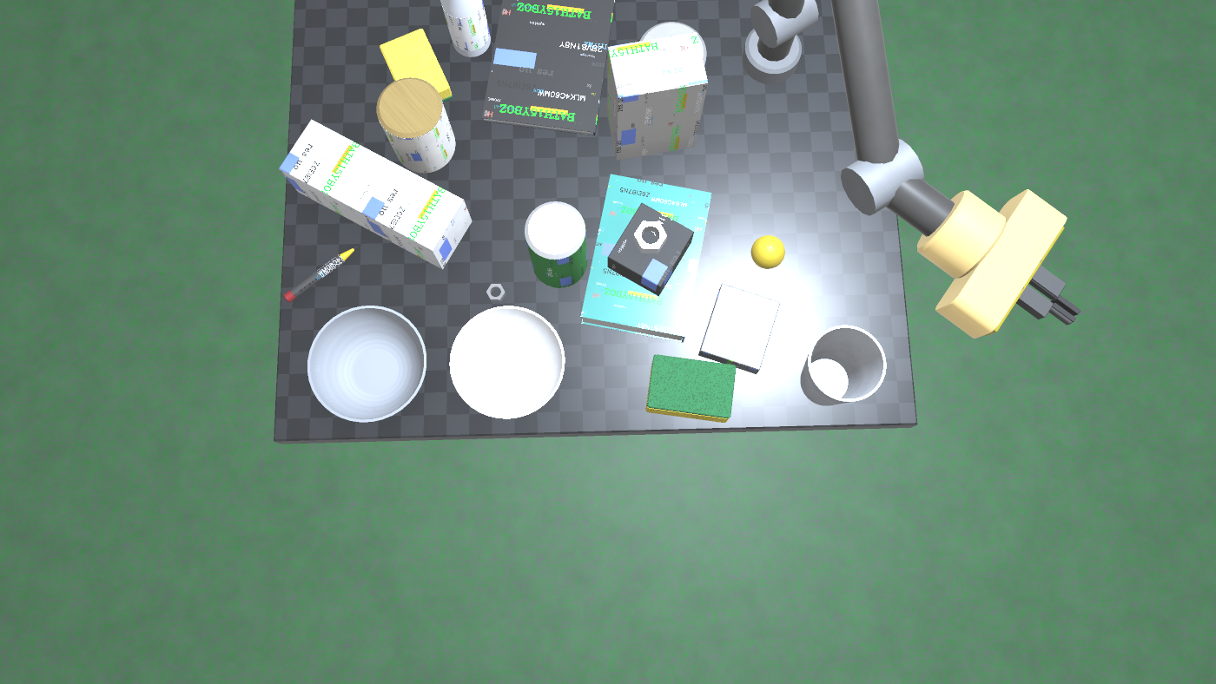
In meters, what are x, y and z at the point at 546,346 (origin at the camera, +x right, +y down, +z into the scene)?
(-0.071, 0.006, 1.146)

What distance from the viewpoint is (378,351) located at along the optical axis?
1.153 metres

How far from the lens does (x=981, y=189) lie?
6.383 feet

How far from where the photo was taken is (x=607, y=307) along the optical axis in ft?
3.726

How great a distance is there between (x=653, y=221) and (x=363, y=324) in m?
0.355

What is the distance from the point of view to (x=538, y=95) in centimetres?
121.9

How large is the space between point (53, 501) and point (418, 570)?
26.93 inches

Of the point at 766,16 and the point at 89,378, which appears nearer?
the point at 766,16

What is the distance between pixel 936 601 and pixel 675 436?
1.812 feet

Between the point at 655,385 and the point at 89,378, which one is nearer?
the point at 655,385

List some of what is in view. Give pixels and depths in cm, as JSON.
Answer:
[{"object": "box", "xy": [377, 194], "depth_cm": 112.1}, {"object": "sponge", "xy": [690, 388], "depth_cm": 110.7}]

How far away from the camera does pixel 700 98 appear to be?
108.5cm

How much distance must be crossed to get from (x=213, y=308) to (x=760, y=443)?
1070 millimetres

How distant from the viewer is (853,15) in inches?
35.01

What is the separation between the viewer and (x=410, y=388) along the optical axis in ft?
3.708

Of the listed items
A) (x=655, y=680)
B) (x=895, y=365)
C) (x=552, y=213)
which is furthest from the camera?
(x=655, y=680)

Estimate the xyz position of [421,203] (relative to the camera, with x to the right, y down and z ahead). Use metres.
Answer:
(-0.211, -0.157, 1.119)

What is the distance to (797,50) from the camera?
1.206 meters
